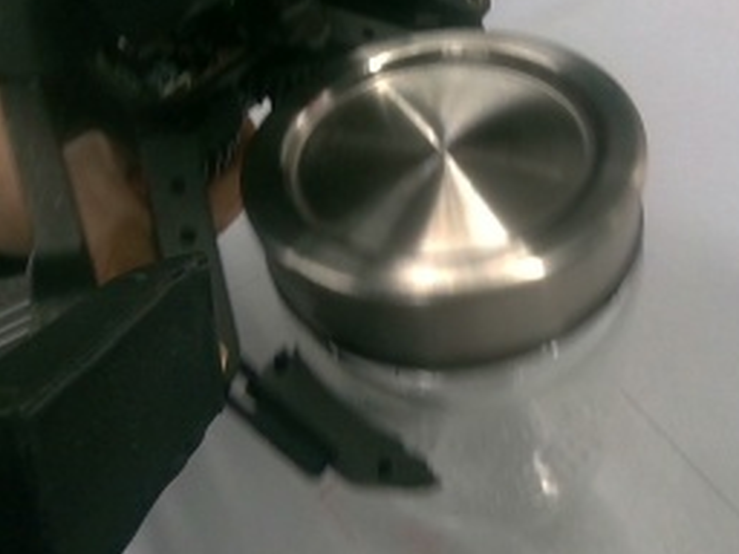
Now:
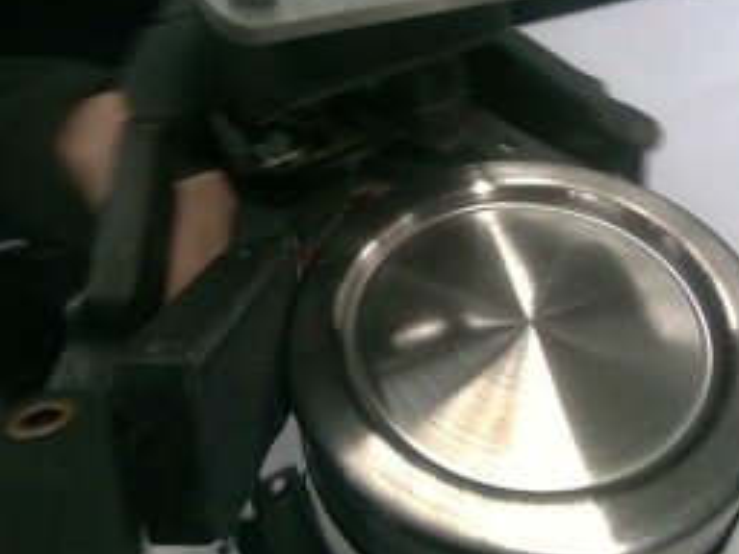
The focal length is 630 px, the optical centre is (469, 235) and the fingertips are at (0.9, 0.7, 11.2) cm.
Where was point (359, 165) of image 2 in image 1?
[239, 84]
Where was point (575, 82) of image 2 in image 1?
out of view
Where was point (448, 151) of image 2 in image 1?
[318, 48]
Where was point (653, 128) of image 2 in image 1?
out of view
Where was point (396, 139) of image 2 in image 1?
[272, 46]
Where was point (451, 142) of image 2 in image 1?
[320, 39]
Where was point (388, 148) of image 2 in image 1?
[263, 58]
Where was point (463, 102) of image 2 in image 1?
[318, 2]
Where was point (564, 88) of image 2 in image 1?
out of view
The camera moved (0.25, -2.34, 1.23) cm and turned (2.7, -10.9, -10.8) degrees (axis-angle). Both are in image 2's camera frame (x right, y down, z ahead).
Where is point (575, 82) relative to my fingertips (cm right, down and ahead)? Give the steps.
In image 1: out of view, so can't triangulate
Depth by eye ≈ 13.9 cm
Right of the camera = (x - centre x) * depth / focal length = (575 - 469) * 13.9 / 630 = 2.3 cm
Down from the camera = (y - centre y) * depth / focal length = (82 - 235) * 13.9 / 630 = -3.4 cm
Offset = (right, down, depth) - fingertips = (2.3, -3.4, 13.9) - (0.9, 0.7, 11.2) = (1.4, -4.1, 2.7) cm
If I closed now, would that point be between the fingertips? no
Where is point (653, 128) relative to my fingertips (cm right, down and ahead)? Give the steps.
In image 1: out of view, so can't triangulate
Depth by eye ≈ 14.5 cm
Right of the camera = (x - centre x) * depth / focal length = (653 - 469) * 14.5 / 630 = 4.2 cm
Down from the camera = (y - centre y) * depth / focal length = (128 - 235) * 14.5 / 630 = -2.5 cm
Offset = (right, down, depth) - fingertips = (4.2, -2.5, 14.5) - (0.9, 0.7, 11.2) = (3.3, -3.2, 3.3) cm
If I closed now, would that point be between the fingertips? no
